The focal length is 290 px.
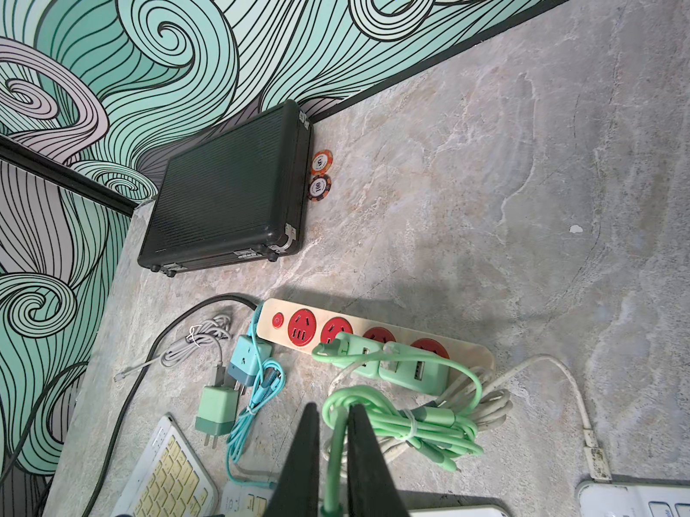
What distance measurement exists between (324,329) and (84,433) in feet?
1.635

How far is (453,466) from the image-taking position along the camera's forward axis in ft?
0.585

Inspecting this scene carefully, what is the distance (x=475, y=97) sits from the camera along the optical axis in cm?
35.2

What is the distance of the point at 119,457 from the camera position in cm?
41.2

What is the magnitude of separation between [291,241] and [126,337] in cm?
38.9

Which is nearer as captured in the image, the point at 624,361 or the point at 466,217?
the point at 624,361

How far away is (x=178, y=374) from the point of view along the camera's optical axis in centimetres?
41.4

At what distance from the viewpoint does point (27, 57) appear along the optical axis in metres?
0.405

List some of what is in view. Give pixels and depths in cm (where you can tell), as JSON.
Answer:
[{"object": "green adapters", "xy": [411, 371], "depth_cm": 20.2}, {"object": "green cable", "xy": [331, 465]}, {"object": "power strip", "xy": [267, 333], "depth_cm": 33.1}]

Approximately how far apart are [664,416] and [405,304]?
0.613ft

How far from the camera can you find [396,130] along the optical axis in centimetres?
38.7

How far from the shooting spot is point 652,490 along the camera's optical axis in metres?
0.192

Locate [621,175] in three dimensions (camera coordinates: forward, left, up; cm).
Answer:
(26.1, -23.6, 6.6)

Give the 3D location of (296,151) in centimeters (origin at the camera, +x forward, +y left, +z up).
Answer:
(40.0, 6.7, 13.9)

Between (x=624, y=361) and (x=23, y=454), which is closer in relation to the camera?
(x=624, y=361)

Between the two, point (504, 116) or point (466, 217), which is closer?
point (466, 217)

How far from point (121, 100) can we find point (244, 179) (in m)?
0.302

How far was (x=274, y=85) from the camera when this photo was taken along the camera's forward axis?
1.530 feet
